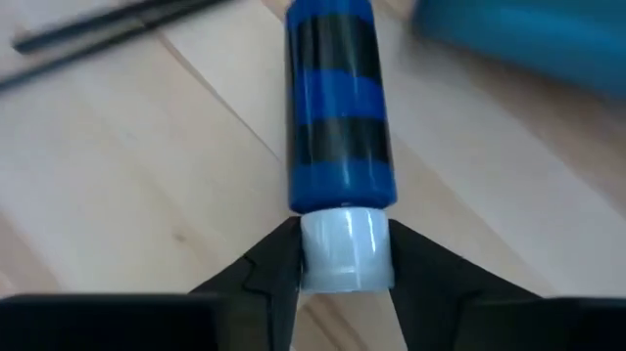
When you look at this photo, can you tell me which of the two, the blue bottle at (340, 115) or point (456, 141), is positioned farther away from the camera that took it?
point (456, 141)
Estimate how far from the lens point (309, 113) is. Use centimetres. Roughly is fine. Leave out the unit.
10
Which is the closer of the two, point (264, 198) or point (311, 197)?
point (311, 197)
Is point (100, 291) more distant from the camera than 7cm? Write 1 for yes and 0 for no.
1
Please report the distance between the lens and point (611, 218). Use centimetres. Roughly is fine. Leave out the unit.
13
